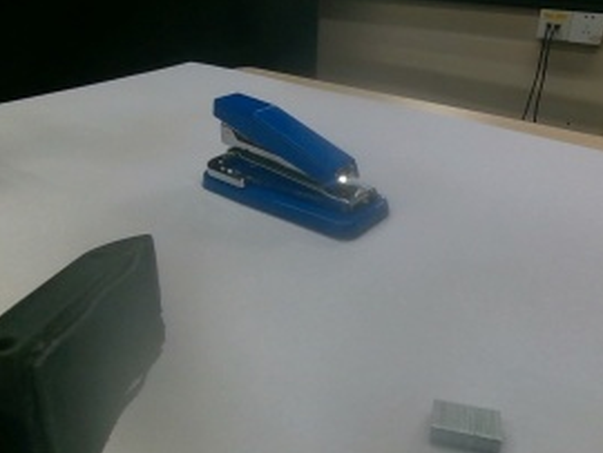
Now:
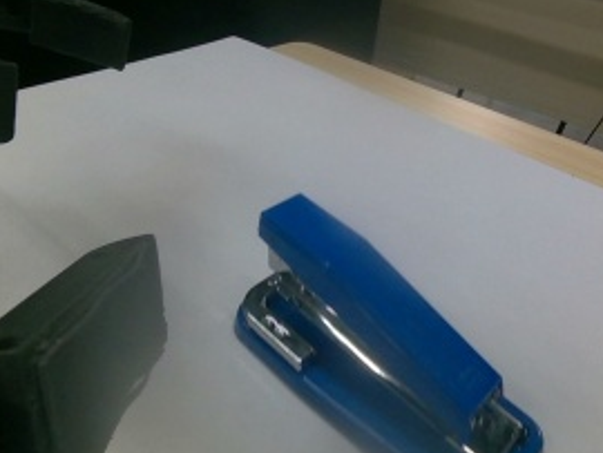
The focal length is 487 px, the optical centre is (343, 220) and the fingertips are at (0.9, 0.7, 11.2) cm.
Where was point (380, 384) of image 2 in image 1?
[291, 180]
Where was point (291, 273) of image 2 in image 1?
[236, 141]
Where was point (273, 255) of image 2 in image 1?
[223, 128]
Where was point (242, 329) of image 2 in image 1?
[206, 181]
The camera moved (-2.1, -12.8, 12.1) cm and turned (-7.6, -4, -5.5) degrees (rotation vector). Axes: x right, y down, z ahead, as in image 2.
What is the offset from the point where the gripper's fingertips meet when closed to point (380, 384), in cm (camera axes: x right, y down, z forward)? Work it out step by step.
In image 1: (291, 180)
Lens distortion: small
With the camera's turn undone = (291, 180) rotated by (7.6, 4, 5.5) degrees = (332, 111)
Disparity in y = 111 - 384 = -273 px
Pixels from centre = 111 - 220 = -109 px
Depth = (focal length × move down - pixels from centre × move ahead) / disparity = (487 × (-12.8) - (-109) × 12.1) / (-273) = (-6233.6 - (-1318.9)) / (-273) = -4914.7 / (-273) = 18.0 cm
Right of the camera = (x - centre x) × depth / focal length = (380 - 343) × 18.0 / 487 = 1.4 cm
Down from the camera = (y - centre y) × depth / focal length = (384 - 220) × 18.0 / 487 = 6.1 cm
From the fingertips = (right, down, depth) - fingertips = (1.4, 6.1, 18.0) - (0.9, 0.7, 11.2) = (0.5, 5.4, 6.8) cm
Would the fingertips close on that exact spot? no
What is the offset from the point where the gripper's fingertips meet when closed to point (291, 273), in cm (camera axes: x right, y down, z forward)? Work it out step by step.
In image 1: (236, 141)
Lens distortion: small
With the camera's turn undone = (236, 141) rotated by (7.6, 4, 5.5) degrees = (280, 66)
Disparity in y = 66 - 273 = -207 px
Pixels from centre = 66 - 220 = -154 px
Depth = (focal length × move down - pixels from centre × move ahead) / disparity = (487 × (-12.8) - (-154) × 12.1) / (-207) = (-6233.6 - (-1863.4)) / (-207) = -4370.2 / (-207) = 21.1 cm
Right of the camera = (x - centre x) × depth / focal length = (291 - 343) × 21.1 / 487 = -2.3 cm
Down from the camera = (y - centre y) × depth / focal length = (273 - 220) × 21.1 / 487 = 2.3 cm
From the fingertips = (right, down, depth) - fingertips = (-2.3, 2.3, 21.1) - (0.9, 0.7, 11.2) = (-3.2, 1.6, 9.9) cm
Would the fingertips close on that exact spot? no
